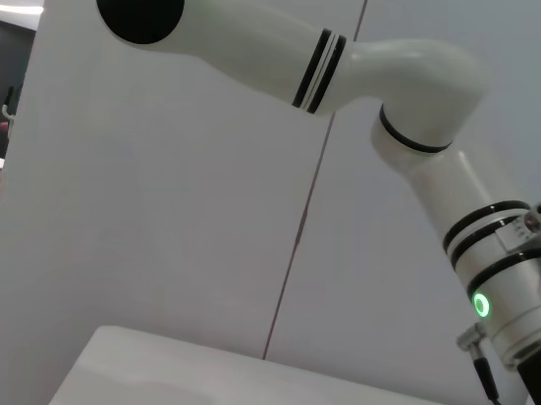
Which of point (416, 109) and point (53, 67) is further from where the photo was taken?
point (53, 67)

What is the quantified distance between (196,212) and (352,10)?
1.050 ft

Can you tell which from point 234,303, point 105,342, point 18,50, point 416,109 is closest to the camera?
point 416,109

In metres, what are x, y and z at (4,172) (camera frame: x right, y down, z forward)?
(-0.324, -0.037, 0.727)

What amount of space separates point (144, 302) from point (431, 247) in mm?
384

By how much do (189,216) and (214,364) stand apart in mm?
186

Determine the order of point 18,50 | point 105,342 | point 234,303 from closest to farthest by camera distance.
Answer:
point 105,342 < point 234,303 < point 18,50

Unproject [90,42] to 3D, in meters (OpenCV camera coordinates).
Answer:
(-0.215, -0.192, 0.717)

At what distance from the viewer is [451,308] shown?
81.3 centimetres

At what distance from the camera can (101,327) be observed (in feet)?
2.351

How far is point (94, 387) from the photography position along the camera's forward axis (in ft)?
1.790

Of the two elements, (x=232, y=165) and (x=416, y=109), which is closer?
(x=416, y=109)

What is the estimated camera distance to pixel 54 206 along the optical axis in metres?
0.735

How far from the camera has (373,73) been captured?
16.54 inches

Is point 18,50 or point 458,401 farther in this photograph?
point 18,50

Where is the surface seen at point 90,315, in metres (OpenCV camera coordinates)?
(-0.228, 0.143, 0.755)

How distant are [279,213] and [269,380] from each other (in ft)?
0.684

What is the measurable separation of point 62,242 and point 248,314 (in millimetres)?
253

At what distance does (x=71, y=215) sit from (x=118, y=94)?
6.31 inches

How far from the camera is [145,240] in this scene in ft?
2.469

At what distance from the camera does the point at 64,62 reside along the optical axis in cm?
71.7

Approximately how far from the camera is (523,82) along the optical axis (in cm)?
78.6

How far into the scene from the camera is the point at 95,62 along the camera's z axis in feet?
2.363
